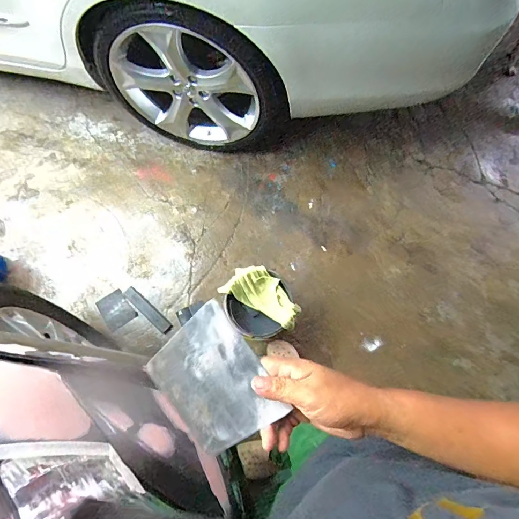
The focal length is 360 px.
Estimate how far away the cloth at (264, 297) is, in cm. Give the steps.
Opposite edges: (233, 275), (300, 312)
Physical size: about 25.8 cm
Apparent size = sqrt((300 - 233)^2 + (312 - 275)^2) = 77 px
Depth = focal length * physical size / apparent size = 360 * 25.8 / 77 = 120.6 cm
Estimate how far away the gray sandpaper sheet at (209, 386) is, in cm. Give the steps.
Opposite edges: (178, 330), (254, 434)
Physical size: about 13.5 cm
Apparent size = sqrt((254 - 178)^2 + (434 - 330)^2) = 129 px
Depth = focal length * physical size / apparent size = 360 * 13.5 / 129 = 37.7 cm
